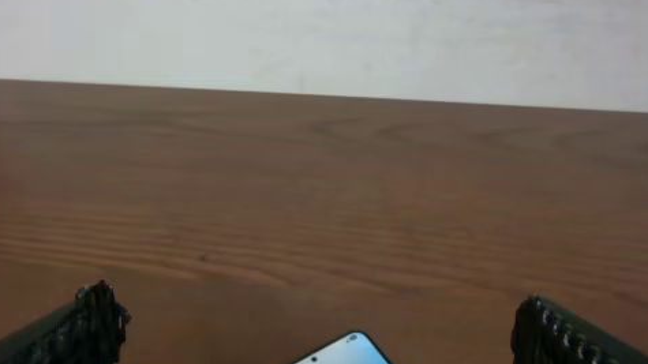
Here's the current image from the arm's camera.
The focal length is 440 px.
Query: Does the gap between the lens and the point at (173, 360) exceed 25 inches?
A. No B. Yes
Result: A.
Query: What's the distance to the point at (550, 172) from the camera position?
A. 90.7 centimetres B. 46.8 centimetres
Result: B.
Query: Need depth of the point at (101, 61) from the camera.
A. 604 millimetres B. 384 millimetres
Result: A.
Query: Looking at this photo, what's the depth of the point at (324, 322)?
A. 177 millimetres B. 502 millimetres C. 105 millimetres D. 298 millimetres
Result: D.
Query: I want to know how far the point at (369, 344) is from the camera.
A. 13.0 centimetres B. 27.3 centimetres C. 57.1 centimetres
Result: B.
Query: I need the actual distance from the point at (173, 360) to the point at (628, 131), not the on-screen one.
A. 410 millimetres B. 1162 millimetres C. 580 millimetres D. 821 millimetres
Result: C.
